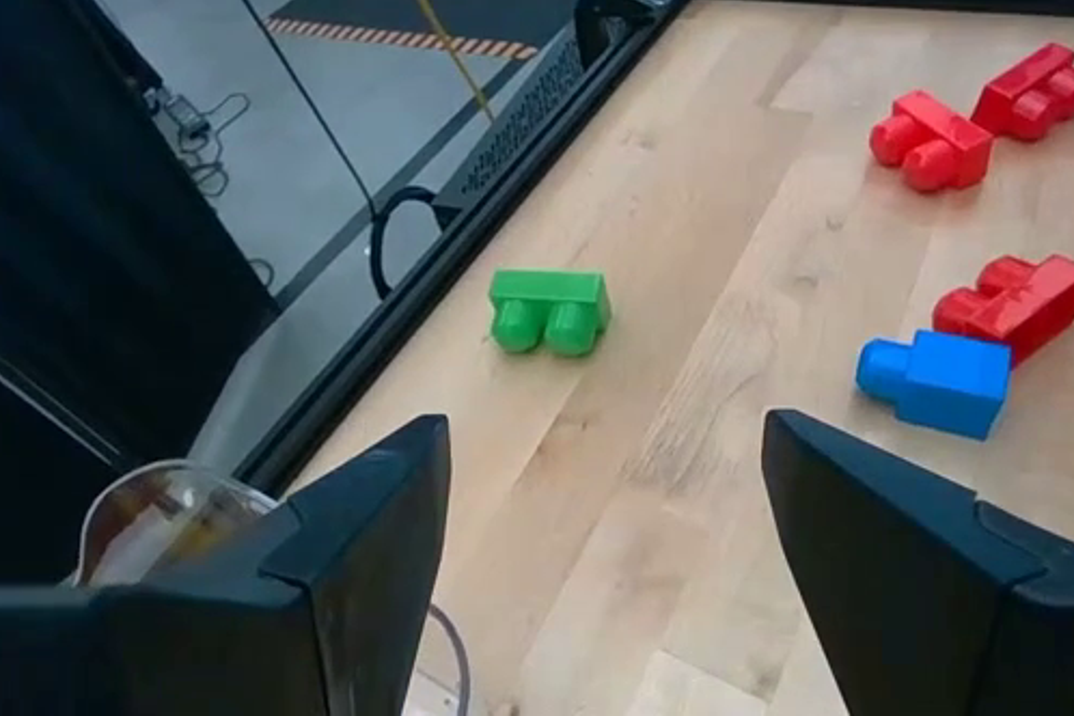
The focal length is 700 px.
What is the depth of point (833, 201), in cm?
43.4
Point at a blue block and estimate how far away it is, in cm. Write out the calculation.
Location: (941, 374)
Opposite edges: (921, 423), (943, 335)
Size in pixels = sqrt((943 - 921)**2 + (423 - 335)**2) = 91 px
Physical size ~ 4.1 cm
Depth = focal length * physical size / size in pixels = 700 * 4.1 / 91 = 31.5 cm
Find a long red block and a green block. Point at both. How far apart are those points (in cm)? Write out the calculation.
Long red block: pixel (1023, 305), depth ~ 31.8 cm
Green block: pixel (548, 303), depth ~ 38.6 cm
Offset across the image ~ 21.8 cm
Depth offset = 38.6 - 31.8 = 6.8 cm
Total distance = sqrt(offset across the image**2 + depth offset**2) = sqrt(21.8**2 + 6.8**2) = 22.8 cm
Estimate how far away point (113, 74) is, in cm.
132.3
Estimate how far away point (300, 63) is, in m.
2.865
